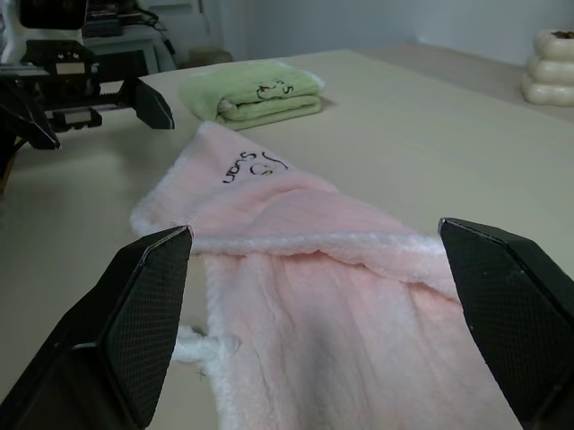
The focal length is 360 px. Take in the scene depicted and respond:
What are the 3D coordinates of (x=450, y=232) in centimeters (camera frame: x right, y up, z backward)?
(4.5, -0.5, -9.4)

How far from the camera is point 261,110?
0.419 m

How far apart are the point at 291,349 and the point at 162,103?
0.690 ft

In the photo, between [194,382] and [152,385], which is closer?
[152,385]

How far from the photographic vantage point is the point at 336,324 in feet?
0.611

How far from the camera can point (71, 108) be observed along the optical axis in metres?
0.279

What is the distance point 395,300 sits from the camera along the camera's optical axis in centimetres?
19.5

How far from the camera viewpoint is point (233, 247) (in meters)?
0.224

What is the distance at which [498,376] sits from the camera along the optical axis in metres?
0.074

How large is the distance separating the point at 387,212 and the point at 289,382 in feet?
0.520

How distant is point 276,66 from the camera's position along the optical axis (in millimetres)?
489

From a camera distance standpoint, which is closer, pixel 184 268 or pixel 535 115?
pixel 184 268

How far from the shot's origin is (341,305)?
0.196 meters

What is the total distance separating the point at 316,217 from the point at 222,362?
109 millimetres

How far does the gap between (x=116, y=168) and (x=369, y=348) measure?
0.956ft

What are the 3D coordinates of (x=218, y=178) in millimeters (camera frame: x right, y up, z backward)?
(-53, 29, -293)
